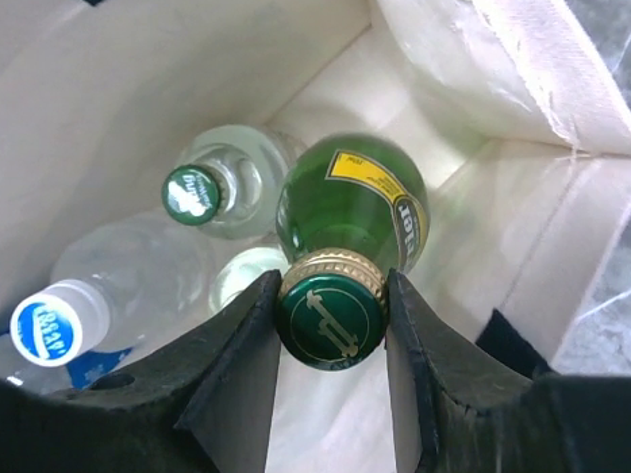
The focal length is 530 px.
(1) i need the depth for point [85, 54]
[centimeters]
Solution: 19.3 cm.
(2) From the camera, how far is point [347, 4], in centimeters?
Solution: 29.7 cm.
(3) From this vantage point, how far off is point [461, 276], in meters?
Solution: 0.197 m.
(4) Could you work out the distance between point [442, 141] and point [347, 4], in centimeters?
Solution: 12.6 cm.
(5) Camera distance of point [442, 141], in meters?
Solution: 0.377 m.
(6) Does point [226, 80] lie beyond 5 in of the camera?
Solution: Yes.
